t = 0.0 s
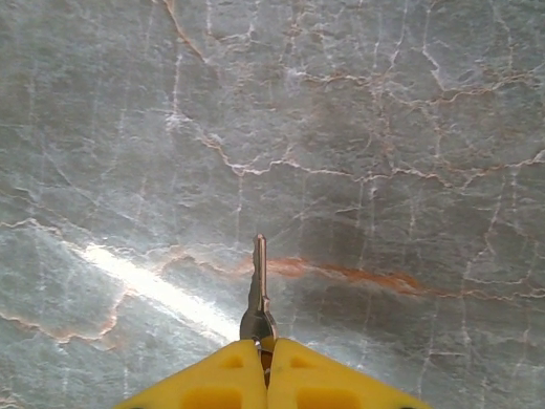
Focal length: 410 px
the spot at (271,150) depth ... 12.1cm
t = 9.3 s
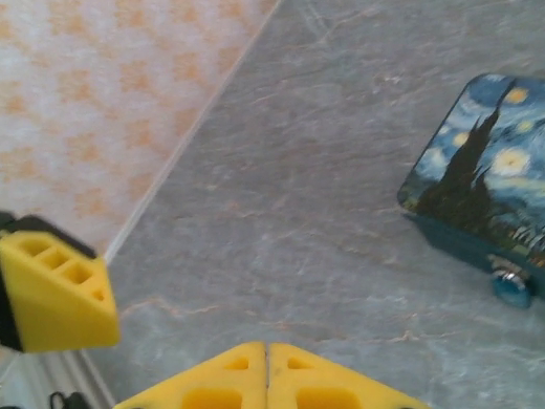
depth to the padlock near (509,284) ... 27.8cm
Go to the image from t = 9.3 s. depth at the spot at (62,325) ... 17.0cm
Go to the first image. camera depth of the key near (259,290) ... 12.5cm
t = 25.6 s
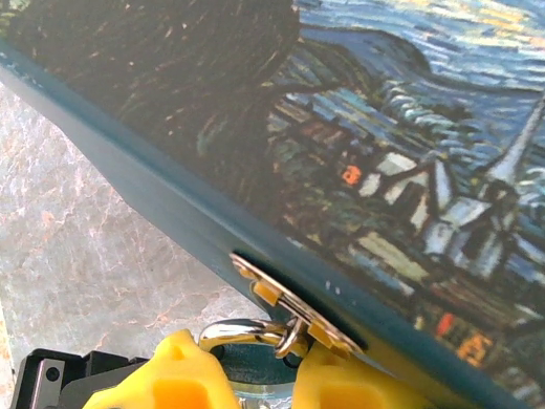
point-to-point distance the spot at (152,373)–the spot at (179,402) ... 0.7cm
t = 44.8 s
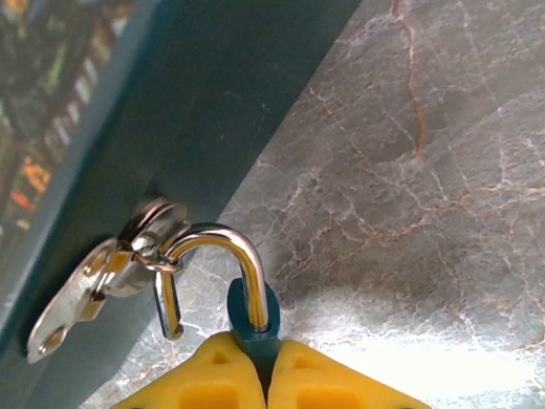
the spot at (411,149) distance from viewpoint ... 10.2cm
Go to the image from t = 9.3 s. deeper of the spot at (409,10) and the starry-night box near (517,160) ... the spot at (409,10)
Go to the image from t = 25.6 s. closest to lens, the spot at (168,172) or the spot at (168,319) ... the spot at (168,172)
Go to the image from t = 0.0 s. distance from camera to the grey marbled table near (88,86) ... 13.0cm
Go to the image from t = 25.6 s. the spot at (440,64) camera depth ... 5.9cm
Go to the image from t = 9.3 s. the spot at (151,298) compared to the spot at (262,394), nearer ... the spot at (262,394)
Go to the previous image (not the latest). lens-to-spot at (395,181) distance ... 5.4cm
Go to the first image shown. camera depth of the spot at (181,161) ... 12.7cm
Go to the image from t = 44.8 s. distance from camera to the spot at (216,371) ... 7.5cm
